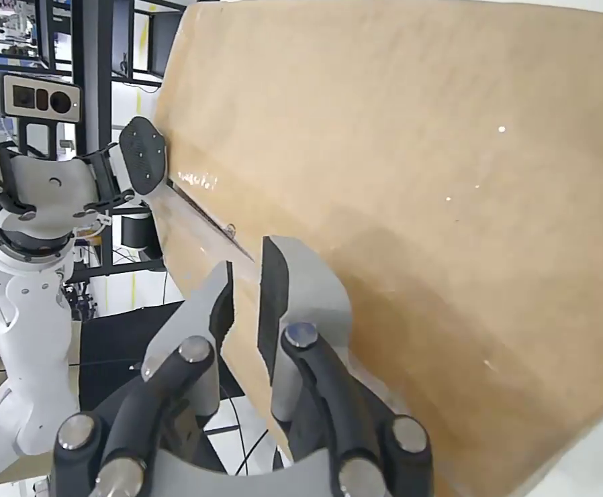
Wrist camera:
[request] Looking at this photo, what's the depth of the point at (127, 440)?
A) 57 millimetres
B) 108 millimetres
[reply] A)
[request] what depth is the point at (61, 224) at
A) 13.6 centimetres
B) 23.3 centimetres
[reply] B)
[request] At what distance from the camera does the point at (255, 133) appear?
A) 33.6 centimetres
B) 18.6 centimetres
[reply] B)
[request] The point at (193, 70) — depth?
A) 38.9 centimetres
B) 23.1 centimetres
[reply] B)
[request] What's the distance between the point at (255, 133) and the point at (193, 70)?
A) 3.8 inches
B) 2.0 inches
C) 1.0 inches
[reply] A)
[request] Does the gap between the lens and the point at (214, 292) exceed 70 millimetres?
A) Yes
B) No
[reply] A)
